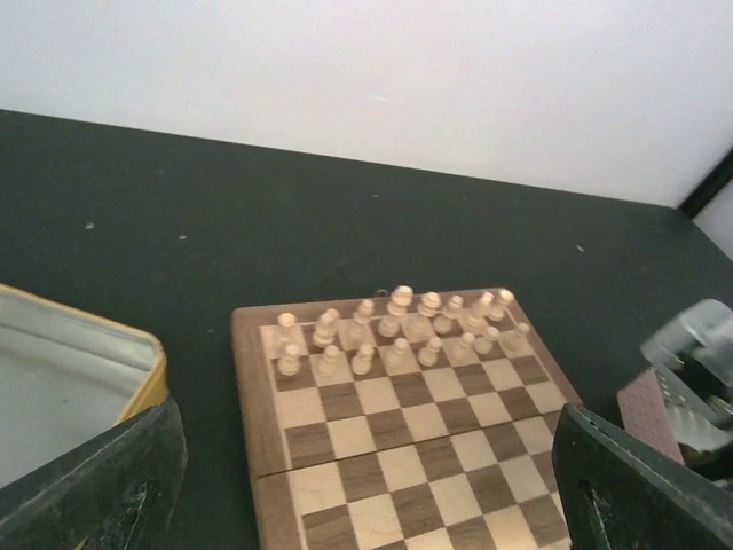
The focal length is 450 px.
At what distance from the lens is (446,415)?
14.00 inches

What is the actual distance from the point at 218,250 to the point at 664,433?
0.440 meters

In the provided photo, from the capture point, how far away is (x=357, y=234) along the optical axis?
526mm

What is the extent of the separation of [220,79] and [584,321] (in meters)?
0.531

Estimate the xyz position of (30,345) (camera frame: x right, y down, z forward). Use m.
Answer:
(-0.253, 0.050, 0.331)

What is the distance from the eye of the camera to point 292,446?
0.307 meters

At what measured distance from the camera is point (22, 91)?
53.4 cm

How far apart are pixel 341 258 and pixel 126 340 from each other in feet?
0.769

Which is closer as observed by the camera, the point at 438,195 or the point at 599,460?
the point at 599,460

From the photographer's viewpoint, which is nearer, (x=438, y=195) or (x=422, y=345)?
(x=422, y=345)

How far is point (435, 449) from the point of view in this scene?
0.333m

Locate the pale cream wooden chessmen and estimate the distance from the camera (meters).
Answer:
(396, 348), 0.358 meters

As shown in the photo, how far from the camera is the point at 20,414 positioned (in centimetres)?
30.1

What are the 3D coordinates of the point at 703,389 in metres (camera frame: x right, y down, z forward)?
(0.117, 0.039, 0.154)

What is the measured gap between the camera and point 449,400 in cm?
36.6

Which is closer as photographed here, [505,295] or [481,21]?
[505,295]

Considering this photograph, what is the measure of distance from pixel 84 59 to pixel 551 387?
0.622 metres

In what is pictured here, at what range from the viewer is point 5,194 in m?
0.434
